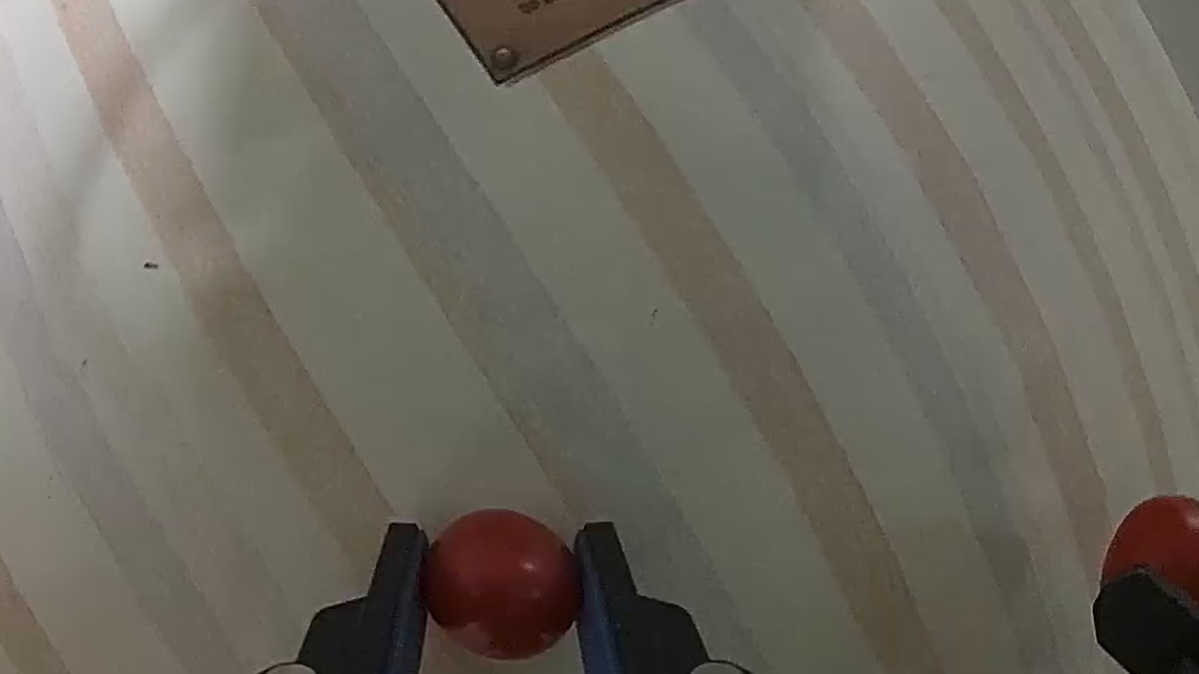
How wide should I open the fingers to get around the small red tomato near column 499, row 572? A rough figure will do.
25 mm.
